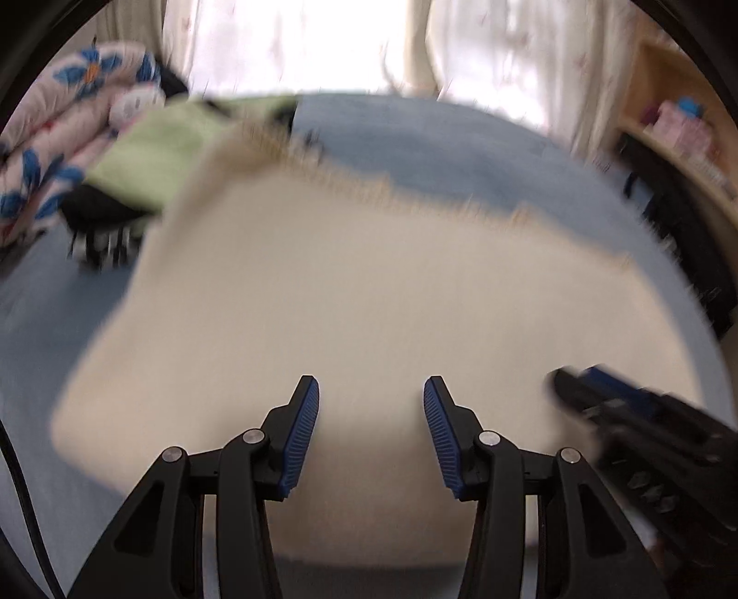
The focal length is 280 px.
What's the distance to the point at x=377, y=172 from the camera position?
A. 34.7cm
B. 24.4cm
A.
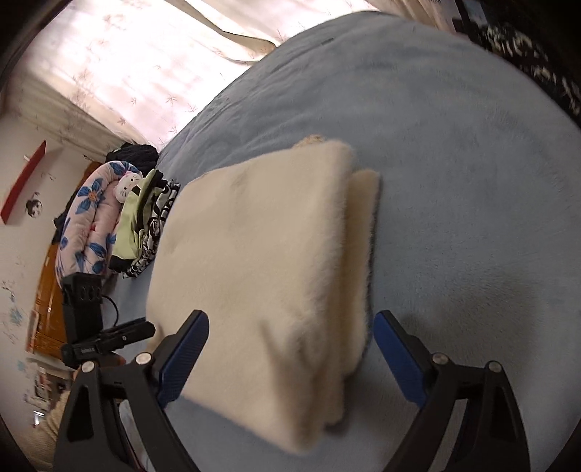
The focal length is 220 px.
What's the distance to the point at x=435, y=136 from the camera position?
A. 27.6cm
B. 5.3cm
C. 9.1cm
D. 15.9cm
D.
